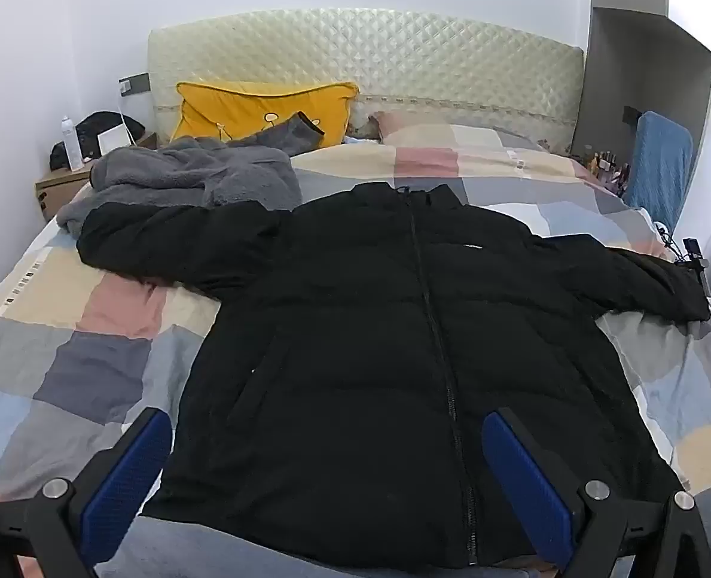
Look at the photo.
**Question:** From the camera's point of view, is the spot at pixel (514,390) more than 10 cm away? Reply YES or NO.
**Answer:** YES

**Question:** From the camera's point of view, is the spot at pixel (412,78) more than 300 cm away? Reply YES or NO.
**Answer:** NO

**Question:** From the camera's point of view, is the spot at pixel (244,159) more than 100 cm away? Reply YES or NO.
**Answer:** NO

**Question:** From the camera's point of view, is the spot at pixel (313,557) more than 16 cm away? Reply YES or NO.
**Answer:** YES

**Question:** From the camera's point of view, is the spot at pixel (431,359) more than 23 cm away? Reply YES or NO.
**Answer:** YES

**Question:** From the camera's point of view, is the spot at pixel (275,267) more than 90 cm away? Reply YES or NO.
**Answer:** NO

